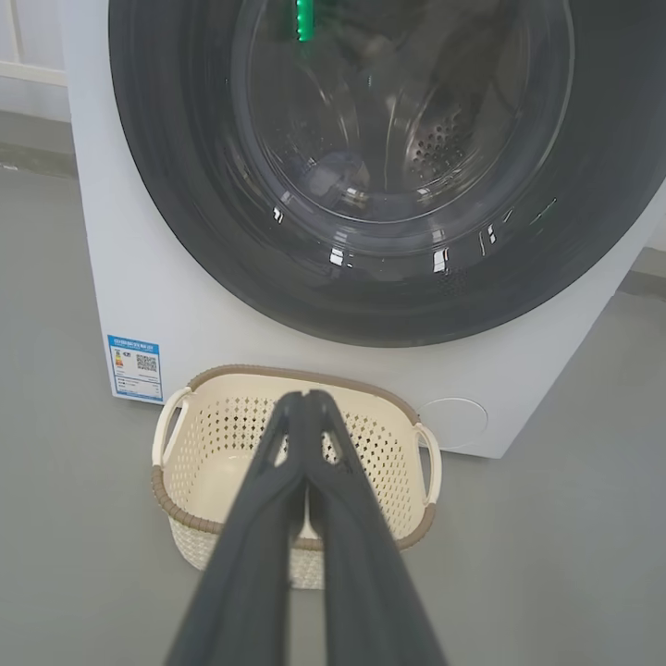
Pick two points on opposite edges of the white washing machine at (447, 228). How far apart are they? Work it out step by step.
Physical span ≈ 58.3 cm
Edges: (86, 228), (651, 228)
Span in the image = 651 - 86 = 565 px
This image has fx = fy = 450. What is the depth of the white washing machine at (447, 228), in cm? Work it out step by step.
Depth = focal length × physical span / span in the image = 450 × 58.3 / 565 = 46.4 cm
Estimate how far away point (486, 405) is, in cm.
60.5
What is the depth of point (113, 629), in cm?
43.5
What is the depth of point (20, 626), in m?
0.423
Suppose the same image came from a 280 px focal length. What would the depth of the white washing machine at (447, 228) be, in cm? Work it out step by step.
Depth = focal length × physical span / span in the image = 280 × 58.3 / 565 = 28.9 cm
